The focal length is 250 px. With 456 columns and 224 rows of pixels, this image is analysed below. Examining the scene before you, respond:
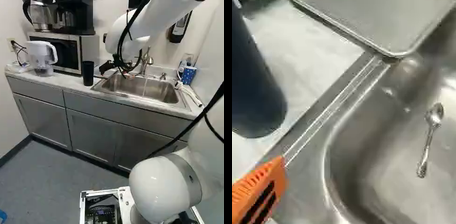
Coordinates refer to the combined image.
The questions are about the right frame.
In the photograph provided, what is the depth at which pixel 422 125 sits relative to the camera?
514 millimetres

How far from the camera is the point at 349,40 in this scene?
368mm

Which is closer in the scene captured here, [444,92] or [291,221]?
[291,221]

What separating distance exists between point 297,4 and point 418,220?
422 millimetres

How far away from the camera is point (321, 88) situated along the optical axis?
0.344 meters

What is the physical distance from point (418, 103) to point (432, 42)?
0.155 m

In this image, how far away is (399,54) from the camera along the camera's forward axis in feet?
1.029

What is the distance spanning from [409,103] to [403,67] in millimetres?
135

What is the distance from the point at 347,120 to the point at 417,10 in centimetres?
20.6

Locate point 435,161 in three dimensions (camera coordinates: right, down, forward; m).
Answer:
(0.183, 0.099, 0.486)

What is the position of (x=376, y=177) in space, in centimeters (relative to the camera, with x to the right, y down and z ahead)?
(6.2, 12.3, 47.6)

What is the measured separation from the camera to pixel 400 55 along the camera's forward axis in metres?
0.314

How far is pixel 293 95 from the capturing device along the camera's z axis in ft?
1.120

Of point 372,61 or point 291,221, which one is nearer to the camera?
point 291,221

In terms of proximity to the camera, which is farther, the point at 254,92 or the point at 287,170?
the point at 287,170

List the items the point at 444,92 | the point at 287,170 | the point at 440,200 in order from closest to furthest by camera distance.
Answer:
the point at 287,170 < the point at 440,200 < the point at 444,92

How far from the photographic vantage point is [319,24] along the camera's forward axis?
0.386m

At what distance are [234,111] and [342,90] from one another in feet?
0.443

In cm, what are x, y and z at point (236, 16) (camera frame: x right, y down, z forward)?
(-7.9, -7.2, 20.1)

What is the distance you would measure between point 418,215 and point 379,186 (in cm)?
8.8

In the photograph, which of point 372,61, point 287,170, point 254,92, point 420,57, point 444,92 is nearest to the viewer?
point 254,92

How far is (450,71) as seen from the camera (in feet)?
1.665

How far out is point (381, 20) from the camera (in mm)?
373
